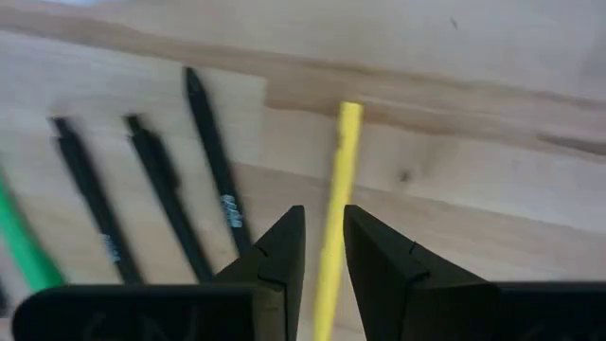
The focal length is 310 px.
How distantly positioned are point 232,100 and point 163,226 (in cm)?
8.4

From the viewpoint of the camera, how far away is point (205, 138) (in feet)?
0.49

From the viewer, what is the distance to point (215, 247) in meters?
0.18

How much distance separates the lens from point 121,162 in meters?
0.16

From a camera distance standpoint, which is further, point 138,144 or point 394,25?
point 138,144

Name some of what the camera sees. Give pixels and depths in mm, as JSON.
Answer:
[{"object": "yellow pen", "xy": [333, 218], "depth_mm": 153}]

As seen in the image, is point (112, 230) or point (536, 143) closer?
point (536, 143)

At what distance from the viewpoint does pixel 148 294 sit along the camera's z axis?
33mm

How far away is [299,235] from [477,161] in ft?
0.35

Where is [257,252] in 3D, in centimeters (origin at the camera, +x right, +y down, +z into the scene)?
(-1.1, 1.9, 7.0)

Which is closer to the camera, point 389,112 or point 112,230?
point 389,112

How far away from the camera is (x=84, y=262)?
18.9 cm

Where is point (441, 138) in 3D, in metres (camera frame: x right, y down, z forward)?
(0.064, -0.015, 0.143)

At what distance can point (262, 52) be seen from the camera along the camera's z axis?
139mm

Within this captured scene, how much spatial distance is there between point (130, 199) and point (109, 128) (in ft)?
0.13

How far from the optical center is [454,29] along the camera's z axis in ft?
0.42

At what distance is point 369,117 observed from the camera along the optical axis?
14.3 cm

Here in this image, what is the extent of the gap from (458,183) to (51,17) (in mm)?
208
